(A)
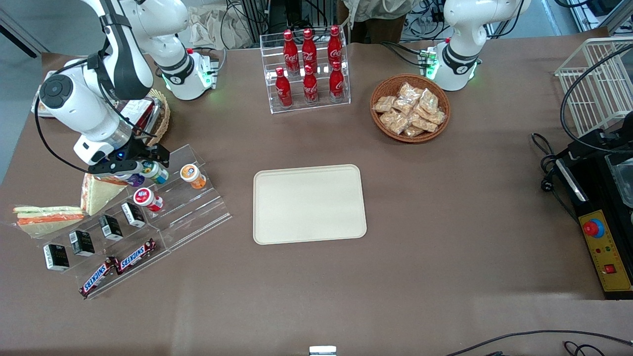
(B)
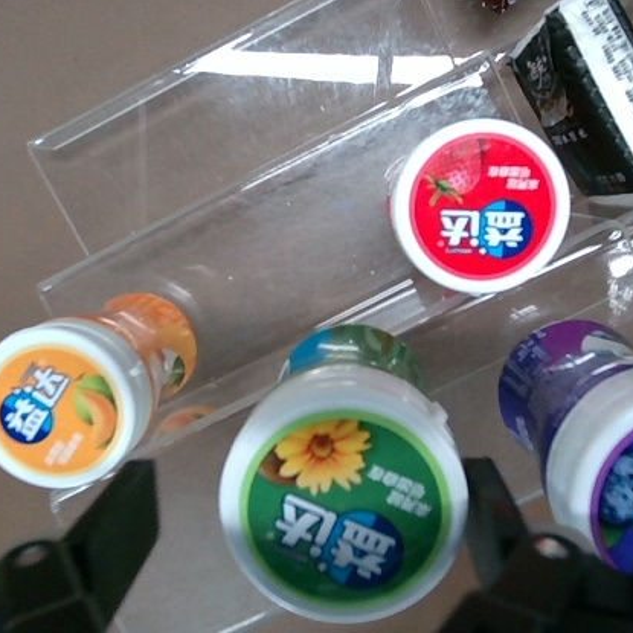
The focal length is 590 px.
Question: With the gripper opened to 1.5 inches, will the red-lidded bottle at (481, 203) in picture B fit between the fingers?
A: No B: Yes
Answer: A

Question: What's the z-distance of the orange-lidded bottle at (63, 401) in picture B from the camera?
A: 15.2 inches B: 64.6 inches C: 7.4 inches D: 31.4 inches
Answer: C

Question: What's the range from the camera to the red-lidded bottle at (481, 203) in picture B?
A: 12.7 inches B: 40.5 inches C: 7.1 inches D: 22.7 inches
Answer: C

